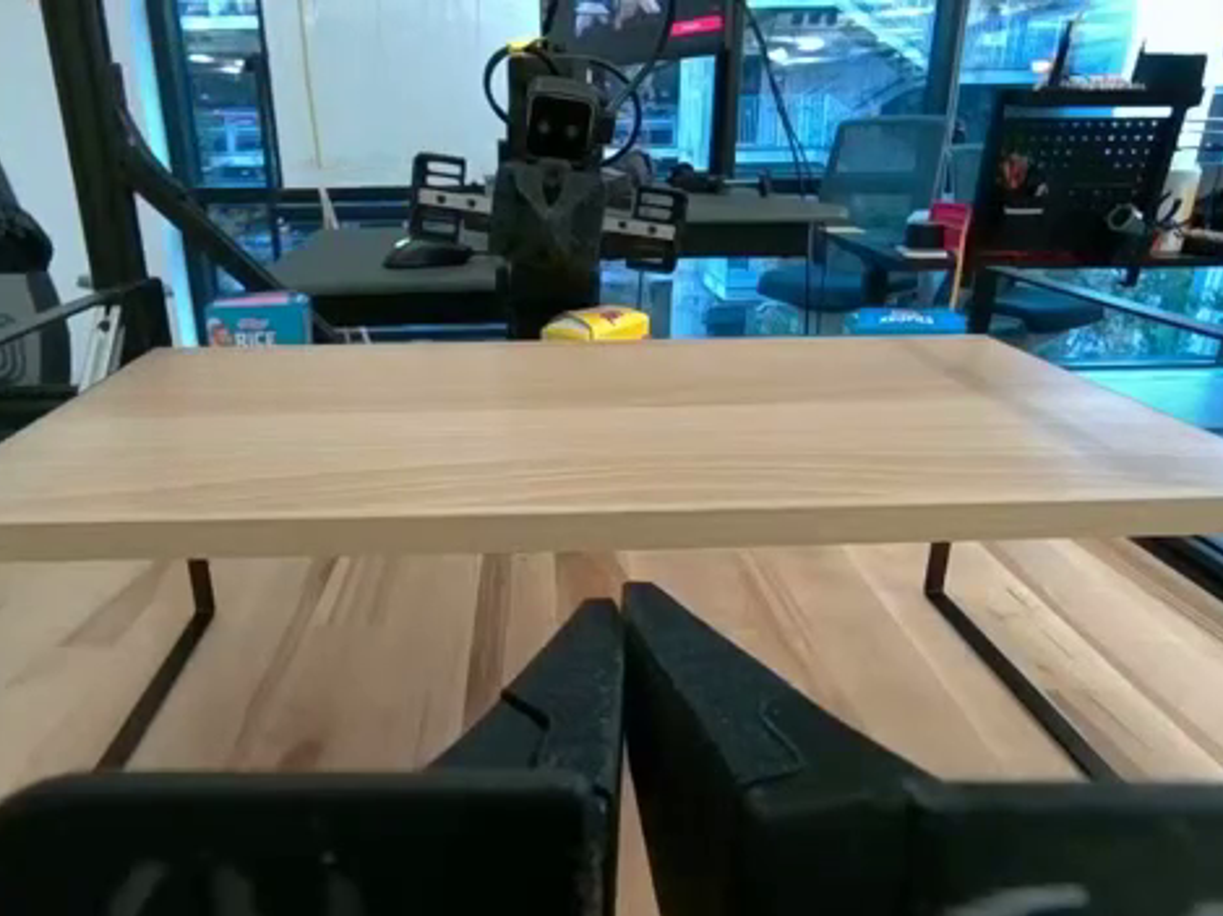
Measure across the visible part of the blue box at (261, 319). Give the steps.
True size: about 7.6 cm
Edges: (207, 319), (309, 319)
Size in pixels = 309 - 207 = 102 px
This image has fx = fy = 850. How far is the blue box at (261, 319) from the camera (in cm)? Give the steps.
Distance = focal length * true size / size in pixels = 850 * 7.6 / 102 = 63.3 cm
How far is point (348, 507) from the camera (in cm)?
22.9
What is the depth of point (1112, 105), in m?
1.807
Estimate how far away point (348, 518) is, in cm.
22.5
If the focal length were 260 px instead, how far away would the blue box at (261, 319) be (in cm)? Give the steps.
Distance = focal length * true size / size in pixels = 260 * 7.6 / 102 = 19.4 cm
